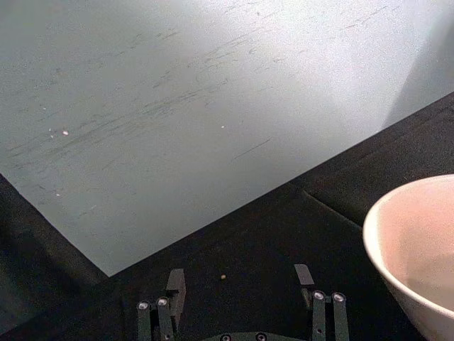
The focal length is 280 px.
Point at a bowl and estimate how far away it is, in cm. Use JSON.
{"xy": [408, 225], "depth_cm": 23.7}
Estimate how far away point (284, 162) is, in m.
0.800
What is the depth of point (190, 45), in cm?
62.6
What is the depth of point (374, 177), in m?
0.387
